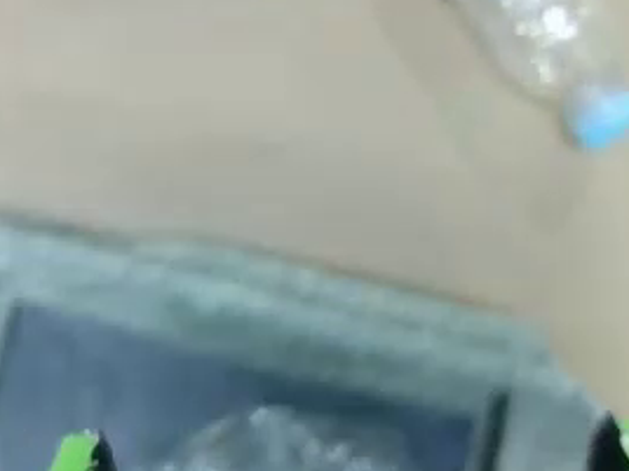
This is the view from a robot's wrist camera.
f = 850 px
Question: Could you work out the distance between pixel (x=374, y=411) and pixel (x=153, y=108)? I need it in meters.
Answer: 0.159 m.

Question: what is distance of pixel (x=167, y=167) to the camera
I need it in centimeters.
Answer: 36.1 cm.

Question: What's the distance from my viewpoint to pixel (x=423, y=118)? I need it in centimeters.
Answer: 37.5 cm.

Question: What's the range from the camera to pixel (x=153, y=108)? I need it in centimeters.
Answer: 36.1 cm.

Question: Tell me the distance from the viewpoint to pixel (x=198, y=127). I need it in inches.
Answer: 14.3 in.

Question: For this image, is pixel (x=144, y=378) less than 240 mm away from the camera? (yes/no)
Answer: No.

